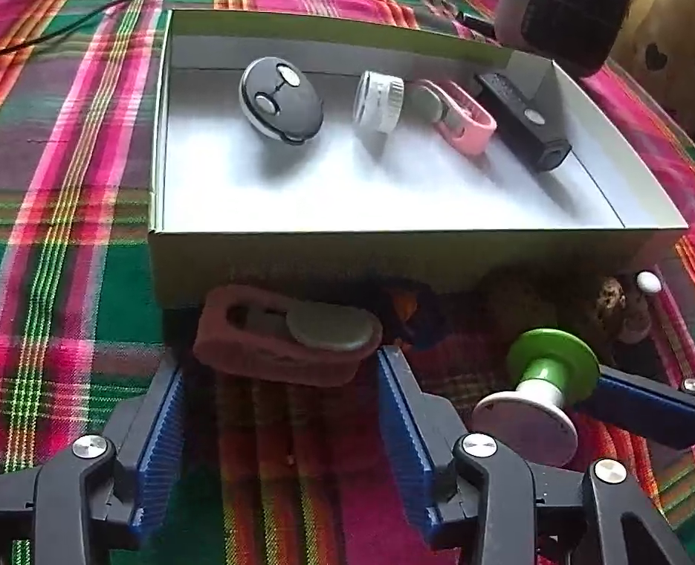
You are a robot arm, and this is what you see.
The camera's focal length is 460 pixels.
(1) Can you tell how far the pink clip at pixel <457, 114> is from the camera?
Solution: 0.210 metres
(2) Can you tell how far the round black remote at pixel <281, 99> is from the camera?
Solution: 0.177 metres
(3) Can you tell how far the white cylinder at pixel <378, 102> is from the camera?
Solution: 0.191 metres
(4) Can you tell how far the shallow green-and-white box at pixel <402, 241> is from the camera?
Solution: 0.127 metres
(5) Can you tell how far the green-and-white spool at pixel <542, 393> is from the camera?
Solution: 0.121 metres
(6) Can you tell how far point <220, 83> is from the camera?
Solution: 0.204 metres
